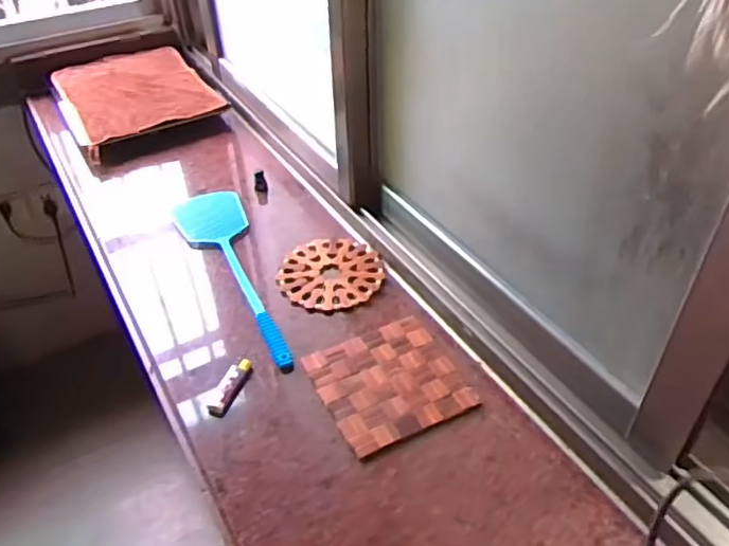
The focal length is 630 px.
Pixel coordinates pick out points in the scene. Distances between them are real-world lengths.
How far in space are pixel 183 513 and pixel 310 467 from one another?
114.2 centimetres

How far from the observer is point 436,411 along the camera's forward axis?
0.773 metres

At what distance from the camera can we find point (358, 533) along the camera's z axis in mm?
667

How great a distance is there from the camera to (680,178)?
53.3cm

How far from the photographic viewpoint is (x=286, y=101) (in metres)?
1.509

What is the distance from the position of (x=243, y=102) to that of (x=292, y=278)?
0.545 m

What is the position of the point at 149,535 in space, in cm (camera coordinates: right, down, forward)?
(-56.6, 69.5, 166.5)

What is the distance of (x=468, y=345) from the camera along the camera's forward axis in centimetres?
85.0

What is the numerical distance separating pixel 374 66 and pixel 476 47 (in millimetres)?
206

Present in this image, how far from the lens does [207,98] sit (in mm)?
1418

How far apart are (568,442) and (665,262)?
26.5cm

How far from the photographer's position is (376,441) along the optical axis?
29.29 inches

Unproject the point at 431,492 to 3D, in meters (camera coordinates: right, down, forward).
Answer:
(0.075, 0.245, 0.700)

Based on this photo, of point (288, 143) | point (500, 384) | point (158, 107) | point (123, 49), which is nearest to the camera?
point (500, 384)

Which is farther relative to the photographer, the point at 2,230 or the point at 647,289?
the point at 2,230

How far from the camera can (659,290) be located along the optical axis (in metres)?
0.594

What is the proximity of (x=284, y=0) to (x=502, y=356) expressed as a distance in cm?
102.1

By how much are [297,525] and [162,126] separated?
939 millimetres

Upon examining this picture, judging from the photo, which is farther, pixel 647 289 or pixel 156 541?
pixel 156 541

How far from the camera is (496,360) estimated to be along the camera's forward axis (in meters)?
0.827

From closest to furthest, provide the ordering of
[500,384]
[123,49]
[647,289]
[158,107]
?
[647,289] → [500,384] → [158,107] → [123,49]

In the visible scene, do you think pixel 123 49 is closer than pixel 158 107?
No

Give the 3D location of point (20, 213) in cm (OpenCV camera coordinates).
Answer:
(-96.1, -16.7, 176.7)
